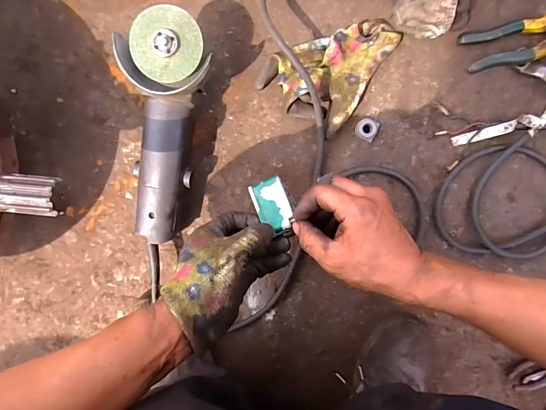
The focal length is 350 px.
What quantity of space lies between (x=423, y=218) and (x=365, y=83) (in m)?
0.20

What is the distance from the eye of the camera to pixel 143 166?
0.43 m

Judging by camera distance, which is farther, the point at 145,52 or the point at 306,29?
the point at 306,29

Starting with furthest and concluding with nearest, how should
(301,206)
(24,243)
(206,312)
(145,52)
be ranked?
1. (24,243)
2. (145,52)
3. (301,206)
4. (206,312)

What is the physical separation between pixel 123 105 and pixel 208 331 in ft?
1.10

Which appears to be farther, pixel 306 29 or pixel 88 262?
pixel 88 262

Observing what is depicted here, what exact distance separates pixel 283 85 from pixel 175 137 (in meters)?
0.15

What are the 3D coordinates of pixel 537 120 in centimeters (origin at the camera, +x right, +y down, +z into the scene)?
(33.3, -10.6, 43.6)

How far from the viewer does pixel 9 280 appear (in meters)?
0.51

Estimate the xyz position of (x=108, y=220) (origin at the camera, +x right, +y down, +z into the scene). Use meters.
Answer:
(-0.236, 0.022, 0.497)

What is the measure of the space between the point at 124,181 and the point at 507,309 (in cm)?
46.7

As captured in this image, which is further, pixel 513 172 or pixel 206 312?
pixel 513 172

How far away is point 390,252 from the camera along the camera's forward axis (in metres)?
0.31

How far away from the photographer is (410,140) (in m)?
0.47

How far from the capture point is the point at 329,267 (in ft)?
1.07

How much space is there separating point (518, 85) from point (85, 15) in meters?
0.59

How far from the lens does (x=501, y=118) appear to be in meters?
0.46

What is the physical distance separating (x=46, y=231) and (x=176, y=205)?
0.705ft

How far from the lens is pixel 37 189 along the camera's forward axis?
0.977 feet

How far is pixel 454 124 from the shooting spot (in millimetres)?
463

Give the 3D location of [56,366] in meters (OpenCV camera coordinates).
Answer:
(-0.153, 0.114, 0.245)

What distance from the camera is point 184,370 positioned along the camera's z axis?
45.7 centimetres

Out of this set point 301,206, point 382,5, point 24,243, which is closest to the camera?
point 301,206
